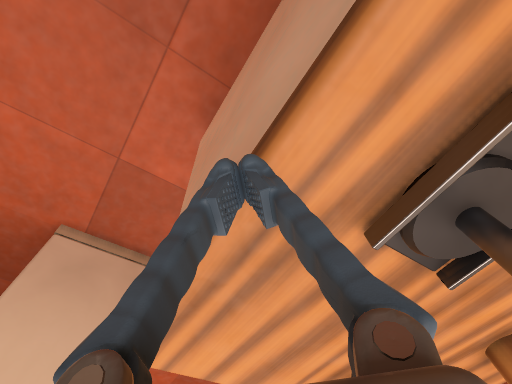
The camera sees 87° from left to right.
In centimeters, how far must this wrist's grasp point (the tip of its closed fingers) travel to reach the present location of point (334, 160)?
9.7

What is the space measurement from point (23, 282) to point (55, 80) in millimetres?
770

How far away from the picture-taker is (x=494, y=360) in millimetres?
412

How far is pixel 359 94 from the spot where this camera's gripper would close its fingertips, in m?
0.113

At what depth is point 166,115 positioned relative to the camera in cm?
108.3

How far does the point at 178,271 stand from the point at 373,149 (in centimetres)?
19.1

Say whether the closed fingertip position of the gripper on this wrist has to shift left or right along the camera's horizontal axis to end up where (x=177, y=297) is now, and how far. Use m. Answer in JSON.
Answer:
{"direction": "left", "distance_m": 0.022}

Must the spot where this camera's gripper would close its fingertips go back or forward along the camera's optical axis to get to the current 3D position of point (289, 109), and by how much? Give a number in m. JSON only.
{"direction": "forward", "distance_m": 0.048}

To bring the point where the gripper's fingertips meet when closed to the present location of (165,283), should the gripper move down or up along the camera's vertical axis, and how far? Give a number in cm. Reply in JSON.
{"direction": "down", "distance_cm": 4.3}

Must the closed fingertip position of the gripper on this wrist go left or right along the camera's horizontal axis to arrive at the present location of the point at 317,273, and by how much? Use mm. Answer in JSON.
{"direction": "right", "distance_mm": 33}

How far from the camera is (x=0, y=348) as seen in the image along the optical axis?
2.823 ft

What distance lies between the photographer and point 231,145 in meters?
0.474

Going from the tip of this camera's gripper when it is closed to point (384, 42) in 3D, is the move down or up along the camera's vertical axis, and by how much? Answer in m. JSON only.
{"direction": "up", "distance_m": 0.095}

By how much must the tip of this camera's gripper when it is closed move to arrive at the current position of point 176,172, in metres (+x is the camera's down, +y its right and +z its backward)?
(-0.078, -0.347, -1.039)

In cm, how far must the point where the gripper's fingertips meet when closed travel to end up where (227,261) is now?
13.9

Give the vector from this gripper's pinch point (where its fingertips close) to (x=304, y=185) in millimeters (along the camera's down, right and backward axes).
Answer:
(3, 53, -68)

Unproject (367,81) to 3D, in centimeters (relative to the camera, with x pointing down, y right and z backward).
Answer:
(-8.2, 8.3, -20.1)

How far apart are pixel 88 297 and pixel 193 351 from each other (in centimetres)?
100.0

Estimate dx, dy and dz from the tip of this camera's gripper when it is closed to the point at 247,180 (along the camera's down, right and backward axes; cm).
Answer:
(0.3, 0.5, 1.9)

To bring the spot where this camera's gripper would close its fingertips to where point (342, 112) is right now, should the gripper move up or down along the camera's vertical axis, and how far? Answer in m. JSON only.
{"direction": "up", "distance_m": 0.053}
